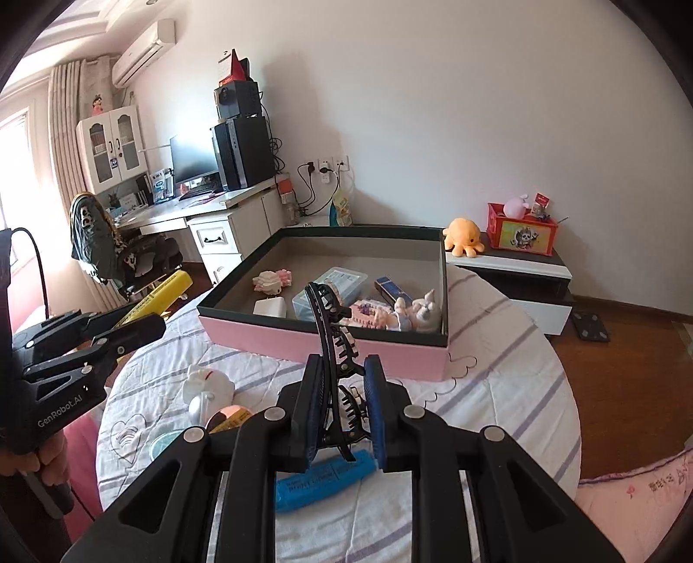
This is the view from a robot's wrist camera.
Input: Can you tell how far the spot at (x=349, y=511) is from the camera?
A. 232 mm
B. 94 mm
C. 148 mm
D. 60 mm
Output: C
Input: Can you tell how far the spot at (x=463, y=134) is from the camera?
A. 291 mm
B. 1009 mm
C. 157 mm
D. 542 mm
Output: B
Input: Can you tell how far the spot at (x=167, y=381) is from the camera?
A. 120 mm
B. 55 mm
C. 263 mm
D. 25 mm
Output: C
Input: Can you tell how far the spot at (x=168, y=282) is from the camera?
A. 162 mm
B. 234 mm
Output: A
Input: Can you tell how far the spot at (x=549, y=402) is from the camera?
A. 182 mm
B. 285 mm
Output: A
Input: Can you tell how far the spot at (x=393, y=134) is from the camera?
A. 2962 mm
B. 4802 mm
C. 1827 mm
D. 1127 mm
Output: D
